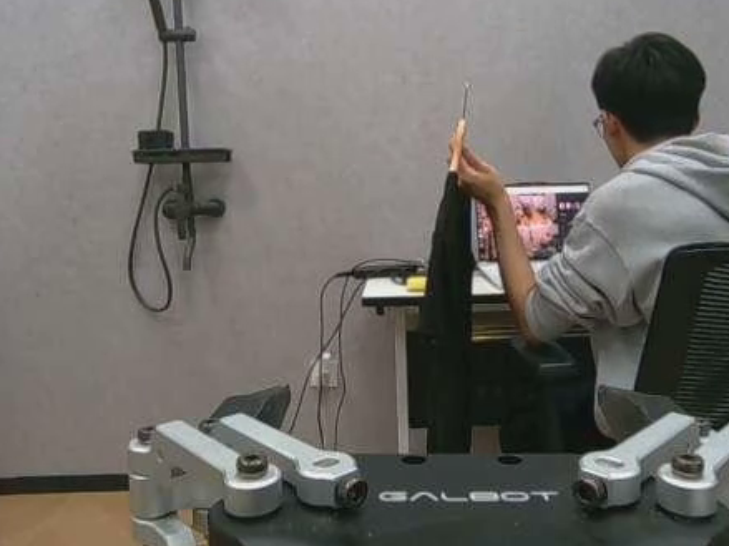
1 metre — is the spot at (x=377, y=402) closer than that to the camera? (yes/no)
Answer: No.
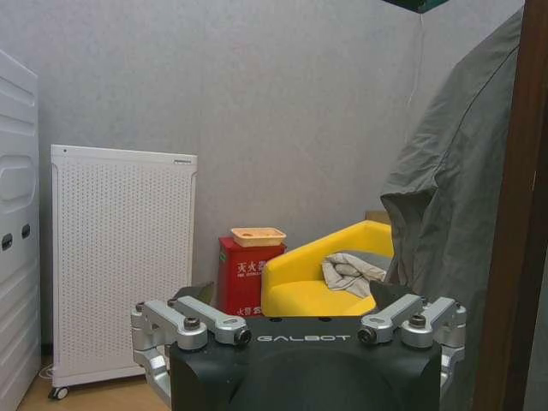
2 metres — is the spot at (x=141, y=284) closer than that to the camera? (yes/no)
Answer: Yes.
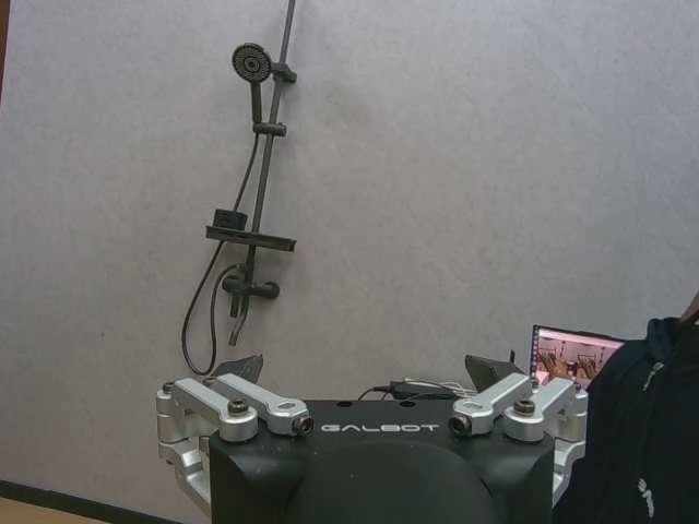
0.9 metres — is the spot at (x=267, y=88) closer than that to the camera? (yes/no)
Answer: No.
